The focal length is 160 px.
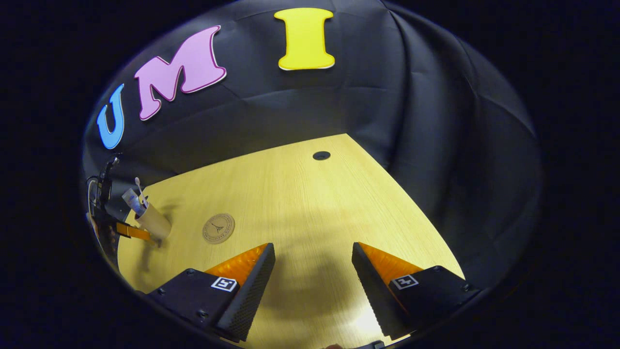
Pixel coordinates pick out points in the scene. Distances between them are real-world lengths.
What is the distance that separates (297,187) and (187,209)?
334mm

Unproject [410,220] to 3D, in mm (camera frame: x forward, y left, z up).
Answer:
(234, -182, -85)

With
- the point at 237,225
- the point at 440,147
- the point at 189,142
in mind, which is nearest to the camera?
the point at 237,225

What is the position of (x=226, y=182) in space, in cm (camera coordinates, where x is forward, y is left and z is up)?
(42.5, 25.4, -1.1)

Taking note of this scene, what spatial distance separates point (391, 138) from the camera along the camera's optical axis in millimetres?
529

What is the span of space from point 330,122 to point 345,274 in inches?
20.08

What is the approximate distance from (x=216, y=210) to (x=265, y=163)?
0.23 metres

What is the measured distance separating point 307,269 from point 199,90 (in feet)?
1.83

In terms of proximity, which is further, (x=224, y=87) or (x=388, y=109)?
(x=388, y=109)

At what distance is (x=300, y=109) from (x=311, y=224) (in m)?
0.39

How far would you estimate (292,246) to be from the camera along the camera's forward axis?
0.24m

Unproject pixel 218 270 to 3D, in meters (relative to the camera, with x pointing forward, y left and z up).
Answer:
(0.083, 0.069, -0.077)

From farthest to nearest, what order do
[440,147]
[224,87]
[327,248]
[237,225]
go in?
1. [440,147]
2. [224,87]
3. [237,225]
4. [327,248]

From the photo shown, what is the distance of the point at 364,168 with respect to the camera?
383 mm

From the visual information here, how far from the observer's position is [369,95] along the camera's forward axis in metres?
0.44

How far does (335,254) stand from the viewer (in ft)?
0.70

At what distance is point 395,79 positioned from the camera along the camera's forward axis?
14.66 inches

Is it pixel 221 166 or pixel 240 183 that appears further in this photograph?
pixel 221 166

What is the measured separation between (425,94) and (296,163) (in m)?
0.50

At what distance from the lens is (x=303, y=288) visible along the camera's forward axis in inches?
6.75

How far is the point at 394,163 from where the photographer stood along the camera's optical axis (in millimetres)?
555

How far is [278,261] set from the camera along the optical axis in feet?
0.70

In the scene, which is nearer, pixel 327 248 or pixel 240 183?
pixel 327 248
